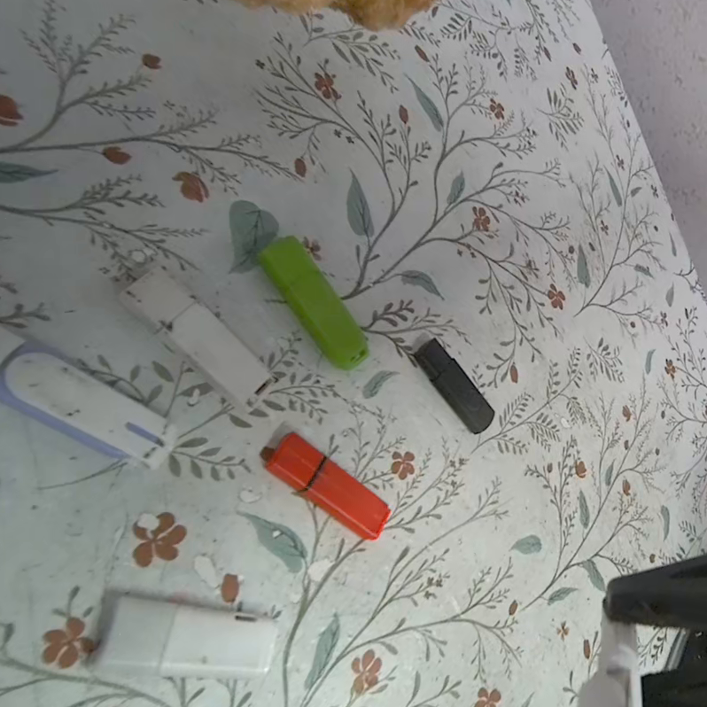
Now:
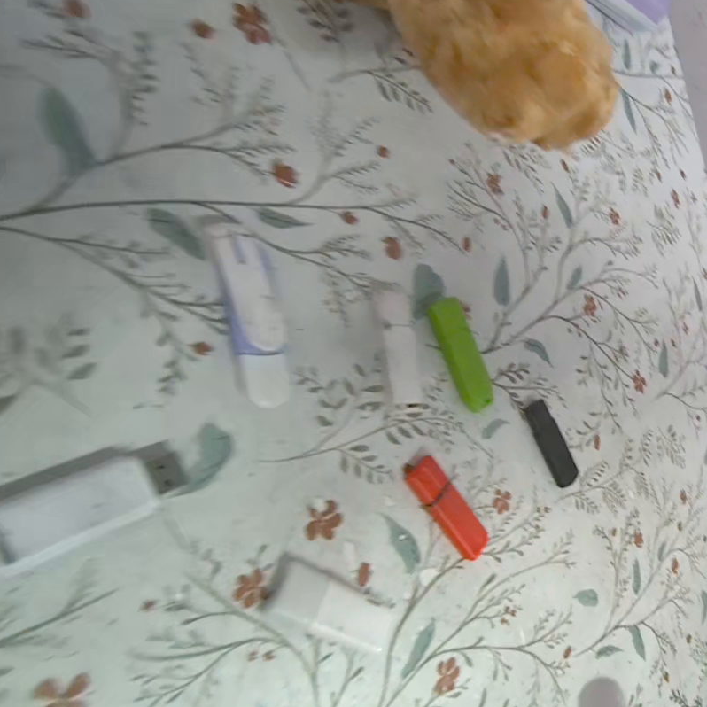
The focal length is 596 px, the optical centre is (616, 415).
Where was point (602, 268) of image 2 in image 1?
[490, 172]
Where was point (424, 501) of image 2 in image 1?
[297, 487]
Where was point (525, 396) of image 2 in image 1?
[413, 338]
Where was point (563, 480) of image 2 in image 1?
[476, 425]
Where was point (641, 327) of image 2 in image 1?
[551, 234]
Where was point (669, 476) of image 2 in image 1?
[607, 394]
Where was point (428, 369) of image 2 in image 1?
[274, 330]
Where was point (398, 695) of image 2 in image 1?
out of view
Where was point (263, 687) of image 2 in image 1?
out of view
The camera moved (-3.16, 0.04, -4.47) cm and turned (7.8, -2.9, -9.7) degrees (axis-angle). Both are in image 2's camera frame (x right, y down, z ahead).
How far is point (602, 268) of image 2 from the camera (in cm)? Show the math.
Match in image 1: (490, 172)
Lens distortion: small, but non-square pixels can throw off triangulation
Estimated depth ≈ 46.7 cm
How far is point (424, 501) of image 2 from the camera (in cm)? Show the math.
Match in image 1: (297, 487)
Lens distortion: small
With the camera's turn undone = (297, 487) rotated by (-7.8, 2.9, 9.7) degrees = (315, 515)
Disparity in x = 315 − 424 = -109 px
Pixels from centre = 315 − 616 = -301 px
Depth = (focal length × move right − pixels from centre × move ahead) / disparity = (596 × (-3.16) − (-301) × (-4.47)) / (-109) = (-1883.36 − 1345.47) / (-109) = -3228.83 / (-109) = 29.6 cm
